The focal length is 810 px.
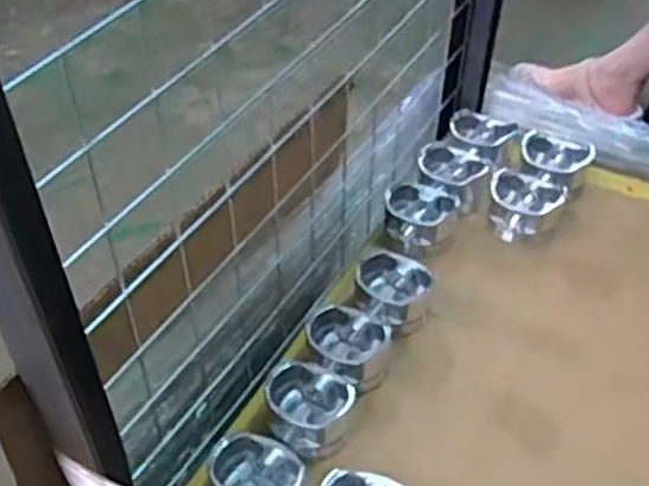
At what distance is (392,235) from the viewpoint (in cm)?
87.0

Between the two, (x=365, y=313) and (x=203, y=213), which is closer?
(x=203, y=213)

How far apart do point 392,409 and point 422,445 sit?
5.1cm

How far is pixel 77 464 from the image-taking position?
20.21 inches

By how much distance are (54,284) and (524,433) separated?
44.3 cm

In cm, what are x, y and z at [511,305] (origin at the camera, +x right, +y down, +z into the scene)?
(18.3, 6.4, 81.1)

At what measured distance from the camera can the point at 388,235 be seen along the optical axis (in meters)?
0.874

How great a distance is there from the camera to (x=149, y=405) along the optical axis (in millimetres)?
603

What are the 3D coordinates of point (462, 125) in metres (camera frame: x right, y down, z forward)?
(0.163, -0.137, 0.995)

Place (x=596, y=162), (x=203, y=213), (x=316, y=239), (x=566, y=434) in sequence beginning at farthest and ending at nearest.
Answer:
(x=596, y=162) > (x=316, y=239) > (x=566, y=434) > (x=203, y=213)

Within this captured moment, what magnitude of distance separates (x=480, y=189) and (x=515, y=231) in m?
0.065

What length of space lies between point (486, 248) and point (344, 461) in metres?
0.300

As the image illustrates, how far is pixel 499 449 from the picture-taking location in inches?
26.67

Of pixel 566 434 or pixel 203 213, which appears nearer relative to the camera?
pixel 203 213

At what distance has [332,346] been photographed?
2.431ft

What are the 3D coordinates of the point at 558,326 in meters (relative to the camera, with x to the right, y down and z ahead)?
(0.222, 0.082, 0.788)

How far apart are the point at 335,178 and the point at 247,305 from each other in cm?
16.7

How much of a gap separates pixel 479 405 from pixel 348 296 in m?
0.166

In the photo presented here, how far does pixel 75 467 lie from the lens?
0.518 meters

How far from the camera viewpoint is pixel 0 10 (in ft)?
5.873

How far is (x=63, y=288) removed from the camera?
16.47 inches

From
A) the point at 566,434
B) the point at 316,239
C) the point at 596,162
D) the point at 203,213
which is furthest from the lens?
the point at 596,162
